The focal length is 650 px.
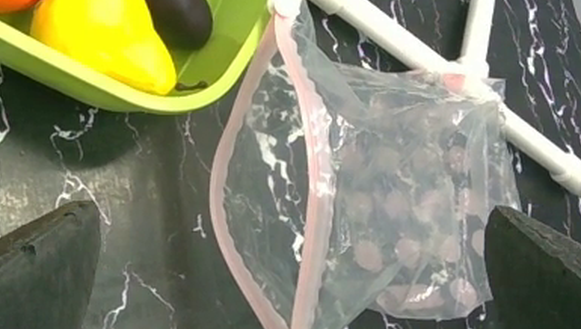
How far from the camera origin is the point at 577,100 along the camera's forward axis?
77.4 centimetres

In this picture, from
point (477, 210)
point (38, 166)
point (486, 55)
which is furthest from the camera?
point (486, 55)

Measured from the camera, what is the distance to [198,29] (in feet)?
1.426

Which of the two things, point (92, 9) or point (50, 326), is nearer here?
point (50, 326)

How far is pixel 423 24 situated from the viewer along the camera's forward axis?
0.637 meters

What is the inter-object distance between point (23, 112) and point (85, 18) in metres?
0.077

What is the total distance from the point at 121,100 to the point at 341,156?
19.9 centimetres

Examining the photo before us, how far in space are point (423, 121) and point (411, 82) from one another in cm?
3.6

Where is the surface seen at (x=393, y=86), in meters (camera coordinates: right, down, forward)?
(0.086, -0.065, 0.543)

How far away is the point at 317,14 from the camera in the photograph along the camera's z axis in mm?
558

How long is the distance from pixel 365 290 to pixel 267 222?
0.308ft

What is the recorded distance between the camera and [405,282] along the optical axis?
1.645ft

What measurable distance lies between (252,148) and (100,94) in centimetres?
15.5

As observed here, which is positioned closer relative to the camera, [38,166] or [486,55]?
[38,166]

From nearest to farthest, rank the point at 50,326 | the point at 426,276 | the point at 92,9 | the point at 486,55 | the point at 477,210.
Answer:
the point at 50,326, the point at 92,9, the point at 426,276, the point at 477,210, the point at 486,55

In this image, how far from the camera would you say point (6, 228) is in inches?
14.75

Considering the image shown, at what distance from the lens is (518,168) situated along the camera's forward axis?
2.203 ft

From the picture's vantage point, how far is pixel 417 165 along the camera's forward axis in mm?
556

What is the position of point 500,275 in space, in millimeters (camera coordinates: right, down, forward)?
(44, 23, 137)

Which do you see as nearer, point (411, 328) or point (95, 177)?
point (95, 177)

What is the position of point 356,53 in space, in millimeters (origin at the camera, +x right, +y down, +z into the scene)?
(59, -99, 575)

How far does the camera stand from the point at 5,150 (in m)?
0.383

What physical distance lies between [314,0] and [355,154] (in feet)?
0.446
